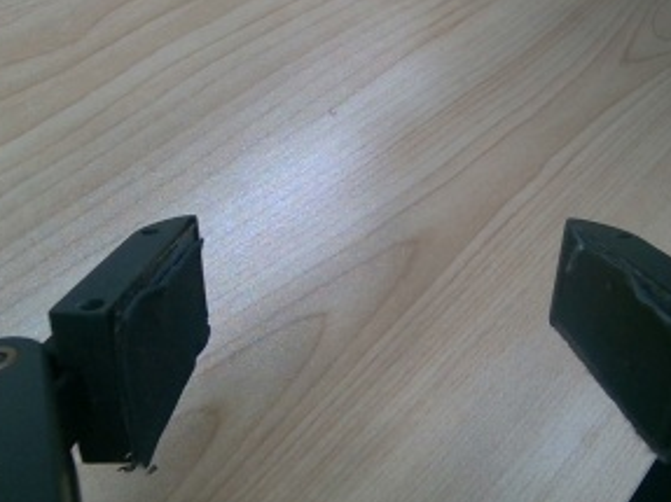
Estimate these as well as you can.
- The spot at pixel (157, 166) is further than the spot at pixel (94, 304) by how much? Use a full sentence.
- The spot at pixel (157, 166) is more remote from the camera than the spot at pixel (94, 304) by 8.5 centimetres.
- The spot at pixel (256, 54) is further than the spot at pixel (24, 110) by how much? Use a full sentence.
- The spot at pixel (256, 54) is more remote from the camera than the spot at pixel (24, 110) by 2.5 centimetres.
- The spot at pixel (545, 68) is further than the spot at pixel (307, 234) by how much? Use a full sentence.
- The spot at pixel (545, 68) is more remote from the camera than the spot at pixel (307, 234) by 4.8 centimetres.
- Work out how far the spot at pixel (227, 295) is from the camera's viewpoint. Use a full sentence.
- The depth of the spot at pixel (227, 295) is 14.7 centimetres.
